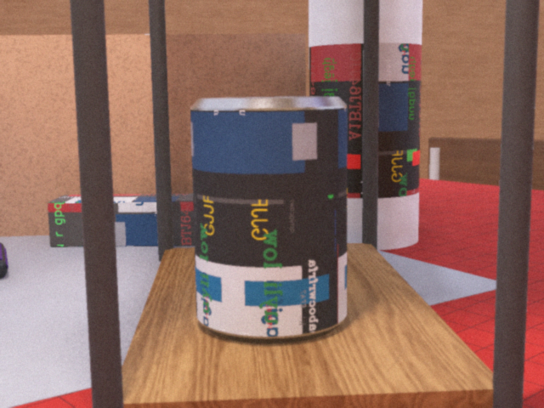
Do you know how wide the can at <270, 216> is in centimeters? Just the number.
7.1

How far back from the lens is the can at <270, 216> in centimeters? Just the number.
31.7

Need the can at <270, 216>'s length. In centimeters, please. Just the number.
10.9

